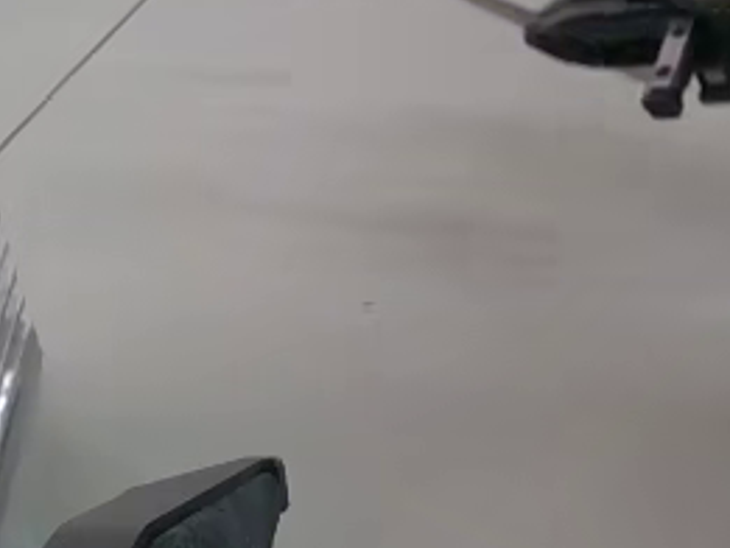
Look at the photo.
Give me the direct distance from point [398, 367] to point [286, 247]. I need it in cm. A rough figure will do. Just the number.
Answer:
8
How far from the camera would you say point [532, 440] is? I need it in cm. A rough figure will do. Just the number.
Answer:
34
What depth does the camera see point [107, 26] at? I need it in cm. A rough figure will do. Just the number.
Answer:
59
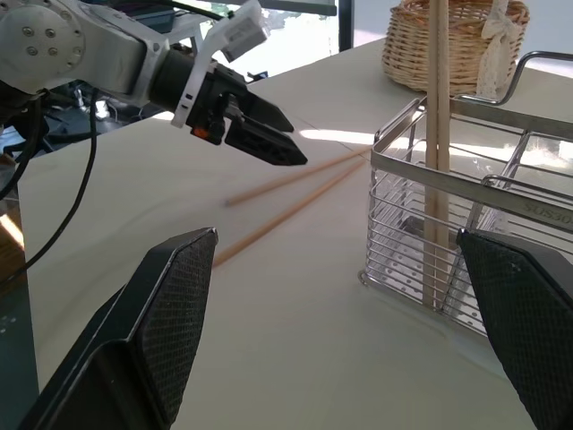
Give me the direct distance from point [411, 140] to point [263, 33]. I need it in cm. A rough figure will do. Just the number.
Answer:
15
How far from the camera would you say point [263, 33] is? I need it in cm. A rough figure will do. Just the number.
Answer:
29
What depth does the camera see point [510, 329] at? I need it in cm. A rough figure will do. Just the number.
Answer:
8
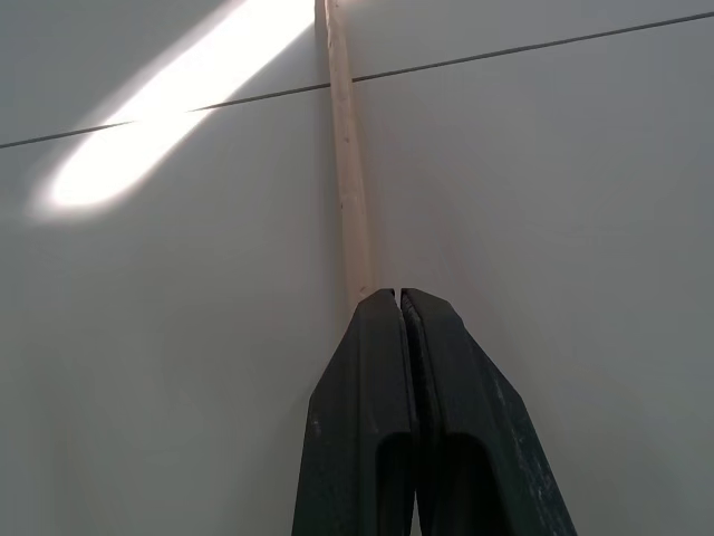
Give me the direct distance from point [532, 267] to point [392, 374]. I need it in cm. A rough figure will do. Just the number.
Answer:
7
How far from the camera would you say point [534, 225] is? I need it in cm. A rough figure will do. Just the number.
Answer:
12
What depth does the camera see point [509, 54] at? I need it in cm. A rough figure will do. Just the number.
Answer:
14
